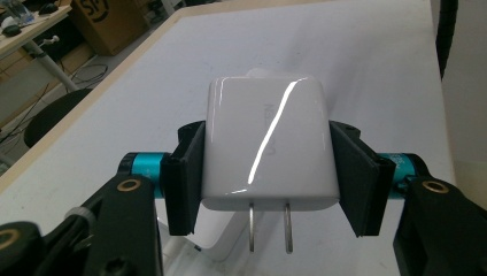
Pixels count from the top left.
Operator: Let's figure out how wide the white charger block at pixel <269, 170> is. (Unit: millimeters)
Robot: 47 mm
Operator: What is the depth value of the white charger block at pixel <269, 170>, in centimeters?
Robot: 8.9 cm
